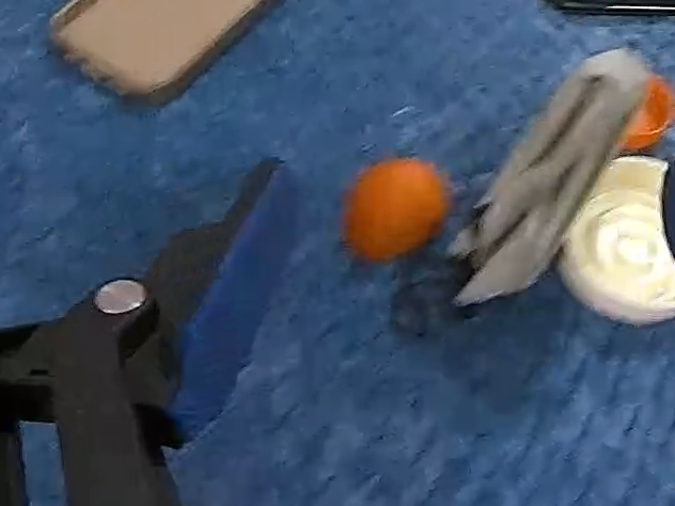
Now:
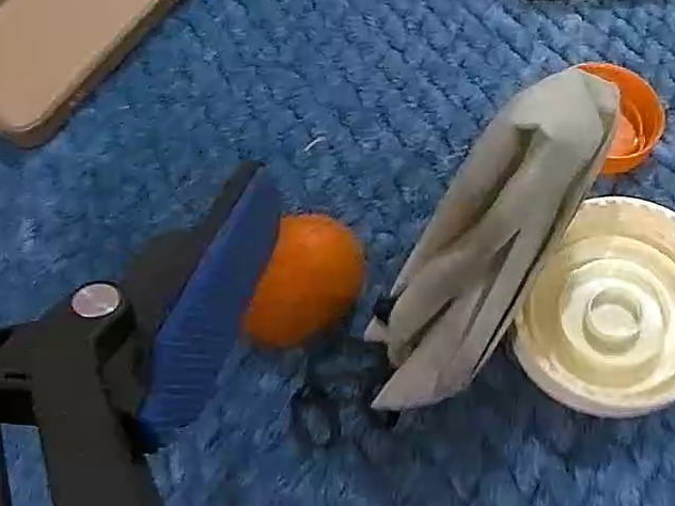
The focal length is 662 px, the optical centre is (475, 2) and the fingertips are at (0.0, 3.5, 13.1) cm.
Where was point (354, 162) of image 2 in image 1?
[435, 126]
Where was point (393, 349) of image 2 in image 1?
[479, 252]
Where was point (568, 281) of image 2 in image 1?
[601, 219]
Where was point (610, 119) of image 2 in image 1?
[644, 89]
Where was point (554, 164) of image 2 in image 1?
[609, 109]
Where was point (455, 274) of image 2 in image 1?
[531, 191]
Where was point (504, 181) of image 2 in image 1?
[572, 119]
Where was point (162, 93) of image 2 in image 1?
[274, 66]
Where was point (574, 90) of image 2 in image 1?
[621, 60]
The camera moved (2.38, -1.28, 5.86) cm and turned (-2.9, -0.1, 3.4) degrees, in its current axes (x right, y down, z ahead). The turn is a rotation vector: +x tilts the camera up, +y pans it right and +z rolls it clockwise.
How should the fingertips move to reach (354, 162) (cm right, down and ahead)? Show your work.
In image 1: (435, 126)
Lens distortion: small
With the camera's turn undone = (435, 126) rotated by (2.9, 0.1, -3.4) degrees = (443, 94)
Parallax in x = 443 − 354 = 89 px
Pixels from centre = 443 − 475 = -32 px
Depth = (focal length × move right − pixels from centre × move ahead) ÷ parallax = (662 × 2.38 − (-32) × 5.86) ÷ 89 = (1575.56 − (-187.52)) ÷ 89 = 1763.08 ÷ 89 = 19.8 cm
Right of the camera ≈ -3.8 cm
Down from the camera ≈ 5.0 cm
Offset = (right, down, depth) − fingertips = (-3.8, 5.0, 19.8) − (0.0, 3.5, 13.1) = (-3.8, 1.5, 6.7) cm
Between the fingers? no
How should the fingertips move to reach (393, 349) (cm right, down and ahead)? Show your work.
In image 1: (479, 252)
Lens distortion: too large to triangulate
Depth by eye ≈ 12.8 cm
Right of the camera ≈ -1.8 cm
Down from the camera ≈ 7.5 cm
Offset = (right, down, depth) − fingertips = (-1.8, 7.5, 12.8) − (0.0, 3.5, 13.1) = (-1.8, 4.0, -0.3) cm
Between the fingers? no
